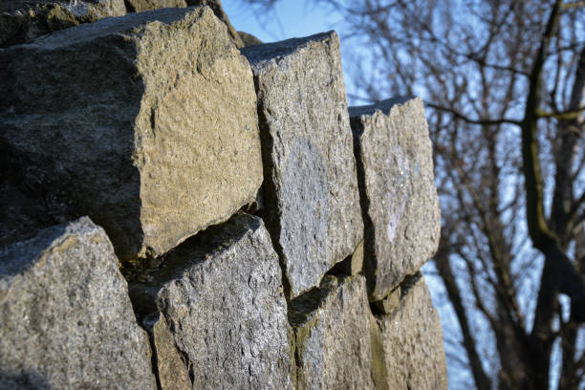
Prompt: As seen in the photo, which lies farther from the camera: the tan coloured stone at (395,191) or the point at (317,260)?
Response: tan coloured stone at (395,191)

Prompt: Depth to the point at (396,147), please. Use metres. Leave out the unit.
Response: 1.449

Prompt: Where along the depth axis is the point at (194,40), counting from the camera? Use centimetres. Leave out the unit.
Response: 101.4

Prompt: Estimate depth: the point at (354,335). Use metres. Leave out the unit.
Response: 1.303

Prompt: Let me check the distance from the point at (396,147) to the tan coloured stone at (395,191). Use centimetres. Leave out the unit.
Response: 7.6

